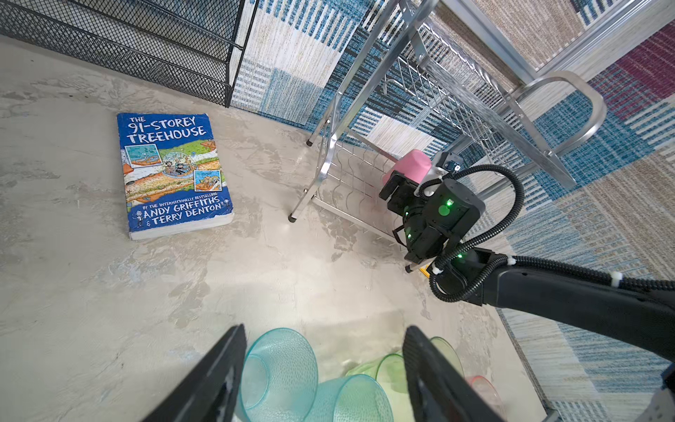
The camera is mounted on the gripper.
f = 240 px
Say the move that gets the fingers lined up with the teal cup at <334, 406>. I need it in mm. Reply in plain English.
=> Approximately 12 millimetres right and 184 millimetres down.
Looking at this frame, how far are the fingertips from the book (mm)? Reply in plain English.
=> 338 millimetres.
how much further does the gripper need to advance to be level with the teal cup at <334, 406>
I need it in mm. Reply in plain English.
=> Roughly 63 millimetres ahead of the tips.
